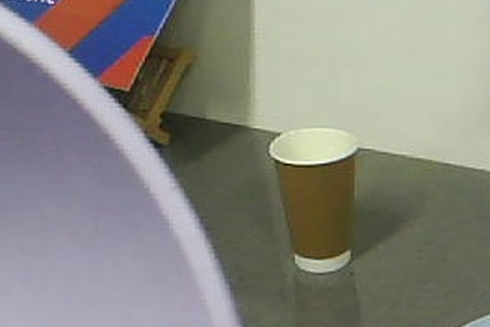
Q1. Quick one: is the brown paper cup under 12 centimeters wide?
A1. yes

Q2. Let me know the length of the brown paper cup. Report lengths in centimetres. Just the number.
A2. 14.6

Q3. what is distance of the brown paper cup to the camera
Report lengths in centimetres. Just the number.
A3. 93.8

